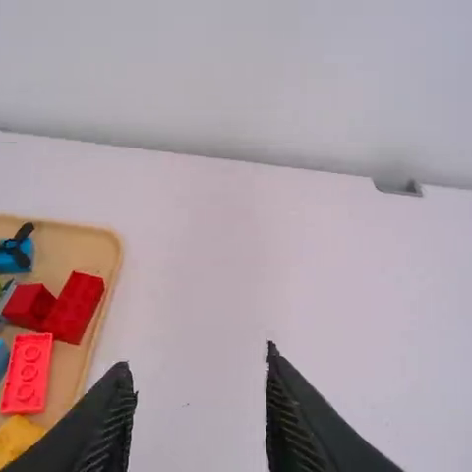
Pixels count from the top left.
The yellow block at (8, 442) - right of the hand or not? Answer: no
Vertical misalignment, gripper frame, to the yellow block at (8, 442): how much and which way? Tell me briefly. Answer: Roughly 17.2 cm down.
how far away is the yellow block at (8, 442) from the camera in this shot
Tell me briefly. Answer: Depth: 26.5 cm.
